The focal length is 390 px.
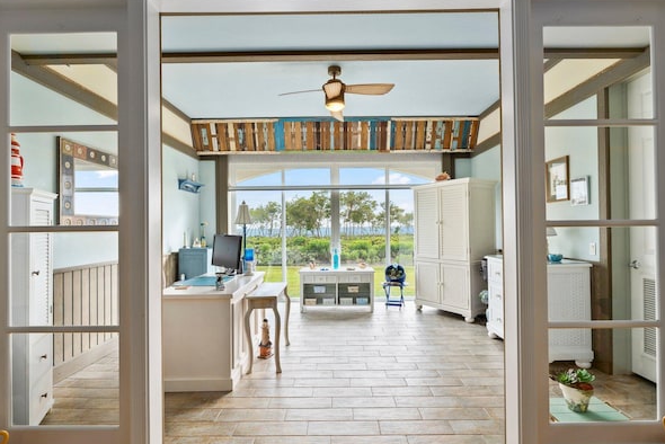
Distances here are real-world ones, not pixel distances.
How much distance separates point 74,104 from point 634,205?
2403 millimetres

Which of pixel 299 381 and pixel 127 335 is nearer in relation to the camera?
pixel 127 335

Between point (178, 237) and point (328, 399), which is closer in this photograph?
point (328, 399)

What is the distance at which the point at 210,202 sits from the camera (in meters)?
6.56

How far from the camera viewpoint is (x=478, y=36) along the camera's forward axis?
329 centimetres

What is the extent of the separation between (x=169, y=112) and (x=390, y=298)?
4.33m

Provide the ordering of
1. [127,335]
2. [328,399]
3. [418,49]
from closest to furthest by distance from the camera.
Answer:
1. [127,335]
2. [328,399]
3. [418,49]

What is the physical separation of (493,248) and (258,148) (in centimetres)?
385

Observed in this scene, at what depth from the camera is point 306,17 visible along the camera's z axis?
296 cm

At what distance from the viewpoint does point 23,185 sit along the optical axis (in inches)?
66.6

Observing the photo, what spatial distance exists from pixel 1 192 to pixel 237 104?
13.0 feet

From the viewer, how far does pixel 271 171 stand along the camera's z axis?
6.70 metres

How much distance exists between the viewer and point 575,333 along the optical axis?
163 centimetres

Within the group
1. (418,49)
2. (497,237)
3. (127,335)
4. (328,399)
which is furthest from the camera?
(497,237)

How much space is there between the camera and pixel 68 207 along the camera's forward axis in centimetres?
172

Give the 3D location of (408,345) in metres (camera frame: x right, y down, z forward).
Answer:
(0.81, 1.31, 4.14)

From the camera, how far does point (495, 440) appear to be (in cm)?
222

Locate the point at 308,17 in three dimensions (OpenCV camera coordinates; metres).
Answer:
(-0.18, -1.55, 2.97)

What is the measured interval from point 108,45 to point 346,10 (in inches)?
40.1

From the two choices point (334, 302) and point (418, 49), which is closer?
point (418, 49)

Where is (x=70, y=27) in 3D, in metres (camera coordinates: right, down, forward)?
(-1.09, -0.81, 1.65)

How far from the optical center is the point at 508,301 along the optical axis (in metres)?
1.62

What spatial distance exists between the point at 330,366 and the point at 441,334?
1666 millimetres
